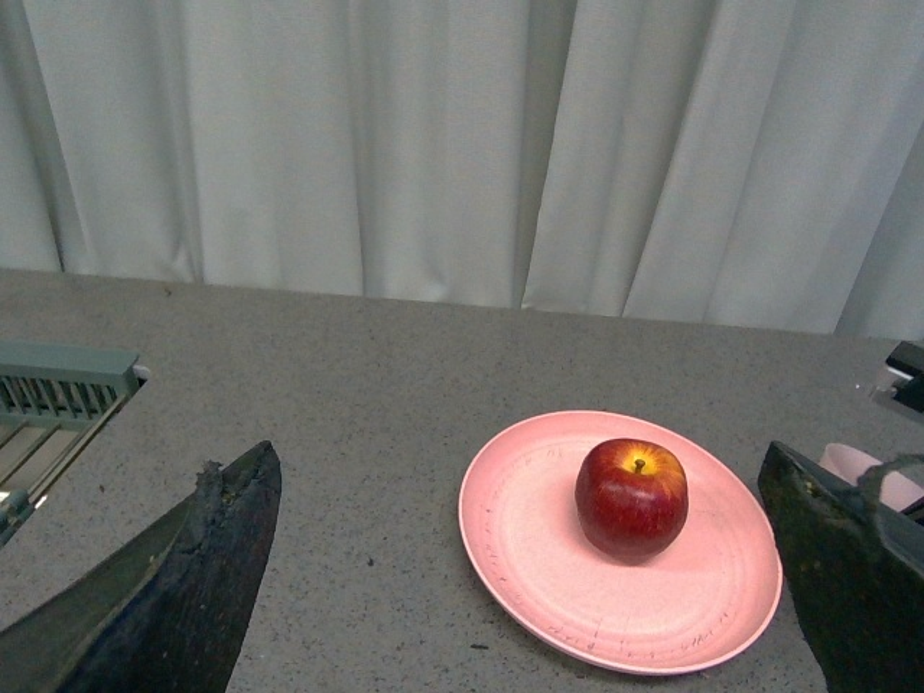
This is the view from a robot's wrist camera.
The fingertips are 279 mm off the tabletop.
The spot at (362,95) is 243 mm above the tabletop.
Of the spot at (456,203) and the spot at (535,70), the spot at (456,203) is lower.
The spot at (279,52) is 283 mm above the tabletop.
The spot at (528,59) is 287 mm above the tabletop.
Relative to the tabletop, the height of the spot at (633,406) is 0 mm.
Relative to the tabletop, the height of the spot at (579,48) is 302 mm.
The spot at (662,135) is 222 mm above the tabletop.
